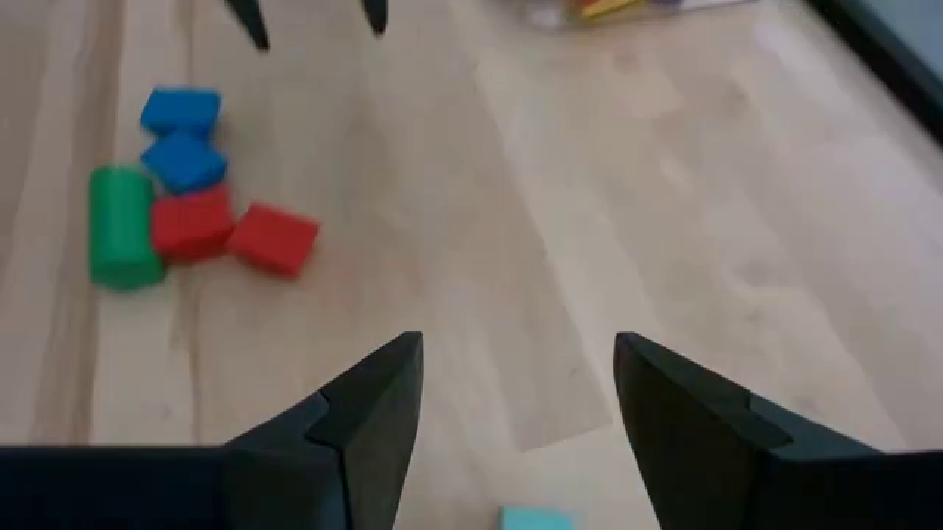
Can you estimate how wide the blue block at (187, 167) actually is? approx. 1.3 inches
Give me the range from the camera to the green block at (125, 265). approx. 9.0 inches
